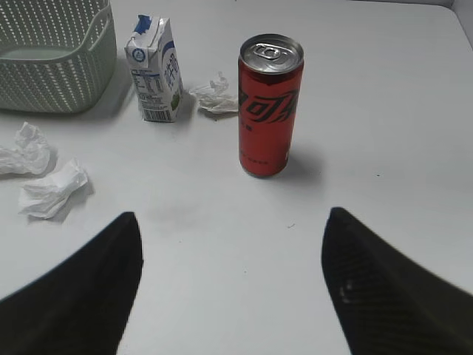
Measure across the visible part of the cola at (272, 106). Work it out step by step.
True size ≈ 5.4 cm
Opposite edges: (238, 106), (296, 106)
Size in pixels = 296 - 238 = 58 px
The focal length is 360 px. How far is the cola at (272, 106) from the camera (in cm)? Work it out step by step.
Depth = focal length × true size / size in pixels = 360 × 5.4 / 58 = 33.5 cm
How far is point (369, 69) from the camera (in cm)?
51.4
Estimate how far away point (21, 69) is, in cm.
37.7
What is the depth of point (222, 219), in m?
0.37
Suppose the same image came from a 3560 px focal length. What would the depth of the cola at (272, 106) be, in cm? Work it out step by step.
Depth = focal length × true size / size in pixels = 3560 × 5.4 / 58 = 331.4 cm
